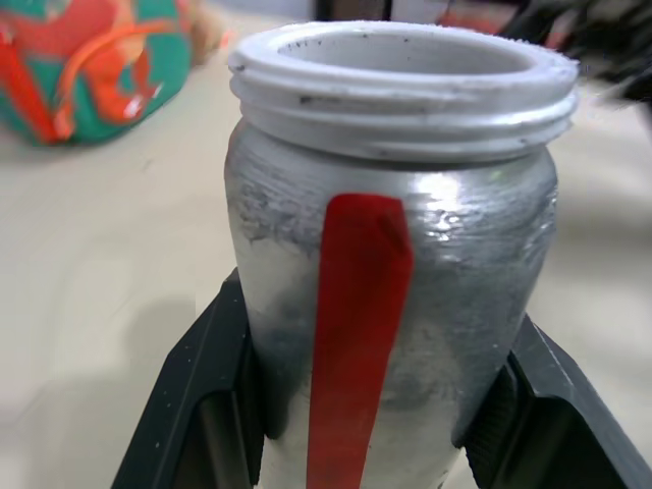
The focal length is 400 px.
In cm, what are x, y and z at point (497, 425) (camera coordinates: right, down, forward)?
(2.7, 2.8, 6.2)

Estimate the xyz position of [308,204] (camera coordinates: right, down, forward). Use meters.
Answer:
(-0.002, -0.005, 0.054)

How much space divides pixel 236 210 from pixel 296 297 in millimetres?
16

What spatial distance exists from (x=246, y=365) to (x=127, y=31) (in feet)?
1.367

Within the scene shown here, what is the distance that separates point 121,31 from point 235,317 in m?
0.403

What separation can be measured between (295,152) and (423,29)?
3.5 centimetres

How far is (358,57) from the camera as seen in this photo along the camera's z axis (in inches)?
2.70

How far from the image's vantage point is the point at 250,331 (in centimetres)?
6.6

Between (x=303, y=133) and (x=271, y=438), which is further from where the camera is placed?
(x=271, y=438)

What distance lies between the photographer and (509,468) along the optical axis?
0.204 feet

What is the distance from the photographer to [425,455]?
66 millimetres

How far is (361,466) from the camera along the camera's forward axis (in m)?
0.066

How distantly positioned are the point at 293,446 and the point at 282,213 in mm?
41

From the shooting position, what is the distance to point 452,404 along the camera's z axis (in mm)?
60

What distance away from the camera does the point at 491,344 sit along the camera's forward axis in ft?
0.186

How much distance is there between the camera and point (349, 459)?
65mm

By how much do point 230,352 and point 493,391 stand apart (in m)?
0.042

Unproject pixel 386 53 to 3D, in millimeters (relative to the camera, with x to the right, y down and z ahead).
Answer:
(11, -33, 69)

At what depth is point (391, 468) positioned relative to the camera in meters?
0.066
